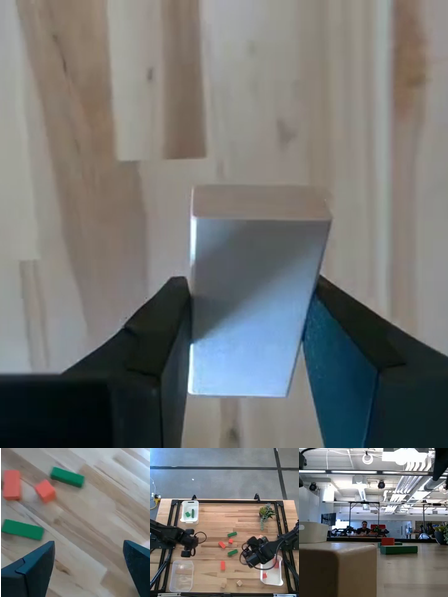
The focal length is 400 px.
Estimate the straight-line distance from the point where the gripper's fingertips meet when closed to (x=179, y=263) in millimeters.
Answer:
98

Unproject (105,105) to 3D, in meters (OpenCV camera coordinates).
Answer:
(-0.058, -0.058, 0.195)

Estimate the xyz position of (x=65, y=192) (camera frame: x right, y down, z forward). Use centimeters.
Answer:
(-8.0, -1.6, 20.0)

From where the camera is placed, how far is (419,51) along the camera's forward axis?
0.191 metres

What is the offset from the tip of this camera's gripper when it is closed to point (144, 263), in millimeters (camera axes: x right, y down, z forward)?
(-46, 0, 94)

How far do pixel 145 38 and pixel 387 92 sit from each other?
0.118 metres

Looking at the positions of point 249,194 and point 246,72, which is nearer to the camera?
point 249,194

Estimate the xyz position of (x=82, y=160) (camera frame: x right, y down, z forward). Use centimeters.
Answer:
(-7.0, -3.1, 19.8)

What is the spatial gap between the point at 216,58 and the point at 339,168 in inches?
3.09

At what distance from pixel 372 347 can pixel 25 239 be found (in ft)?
0.605

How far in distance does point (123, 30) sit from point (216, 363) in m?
0.162

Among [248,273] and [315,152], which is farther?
[315,152]

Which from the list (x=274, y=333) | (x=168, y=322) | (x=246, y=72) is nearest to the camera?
(x=168, y=322)

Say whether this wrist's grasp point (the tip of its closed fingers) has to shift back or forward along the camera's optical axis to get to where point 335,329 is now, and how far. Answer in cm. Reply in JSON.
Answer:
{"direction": "back", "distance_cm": 3.0}

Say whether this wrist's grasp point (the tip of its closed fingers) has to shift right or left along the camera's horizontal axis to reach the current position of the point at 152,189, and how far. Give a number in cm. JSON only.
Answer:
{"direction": "left", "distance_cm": 4.2}

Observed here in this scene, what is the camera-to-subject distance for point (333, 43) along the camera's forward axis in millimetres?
191

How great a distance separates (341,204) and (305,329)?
0.116 metres

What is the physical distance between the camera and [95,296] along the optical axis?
0.674ft

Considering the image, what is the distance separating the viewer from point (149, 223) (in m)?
0.201

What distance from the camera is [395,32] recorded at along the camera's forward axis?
190 mm

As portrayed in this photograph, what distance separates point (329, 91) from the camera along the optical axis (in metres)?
0.193

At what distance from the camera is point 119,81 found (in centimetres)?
19.3

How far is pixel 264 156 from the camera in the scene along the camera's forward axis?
0.197 m

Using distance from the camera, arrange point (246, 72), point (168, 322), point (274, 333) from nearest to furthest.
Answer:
1. point (168, 322)
2. point (274, 333)
3. point (246, 72)

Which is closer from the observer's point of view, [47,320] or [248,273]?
[248,273]

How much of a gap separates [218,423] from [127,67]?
0.617 feet

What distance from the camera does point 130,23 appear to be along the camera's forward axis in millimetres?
190
